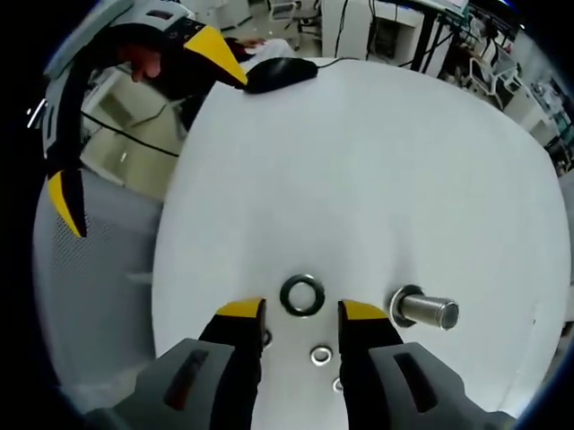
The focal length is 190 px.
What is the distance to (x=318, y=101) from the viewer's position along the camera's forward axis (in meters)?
0.207

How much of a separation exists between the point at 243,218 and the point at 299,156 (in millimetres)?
82

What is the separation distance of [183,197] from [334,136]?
0.589ft

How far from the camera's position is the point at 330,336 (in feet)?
0.435

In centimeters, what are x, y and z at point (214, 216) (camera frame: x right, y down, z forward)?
(-7.7, -0.3, 17.5)

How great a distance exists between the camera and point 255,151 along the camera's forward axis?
192 mm

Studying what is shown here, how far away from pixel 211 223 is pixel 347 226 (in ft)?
0.417

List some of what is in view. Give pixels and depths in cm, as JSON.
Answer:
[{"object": "desk", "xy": [359, 161], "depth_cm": 17.6}, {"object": "large washer", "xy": [285, 296], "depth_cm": 14.6}, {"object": "bolt", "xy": [430, 310], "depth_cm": 8.2}]

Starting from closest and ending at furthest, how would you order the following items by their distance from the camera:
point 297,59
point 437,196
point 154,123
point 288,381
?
point 288,381 < point 437,196 < point 297,59 < point 154,123

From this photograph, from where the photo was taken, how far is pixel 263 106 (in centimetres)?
21.4

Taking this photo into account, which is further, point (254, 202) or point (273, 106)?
point (273, 106)

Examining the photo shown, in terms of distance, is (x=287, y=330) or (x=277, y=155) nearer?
(x=287, y=330)

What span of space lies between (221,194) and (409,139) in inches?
8.62

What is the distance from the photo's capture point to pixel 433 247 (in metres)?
0.143

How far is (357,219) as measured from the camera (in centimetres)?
15.9

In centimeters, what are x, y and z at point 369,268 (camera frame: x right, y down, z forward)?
(6.2, 4.1, 14.6)

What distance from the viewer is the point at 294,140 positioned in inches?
7.52

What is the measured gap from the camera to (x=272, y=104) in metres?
0.214
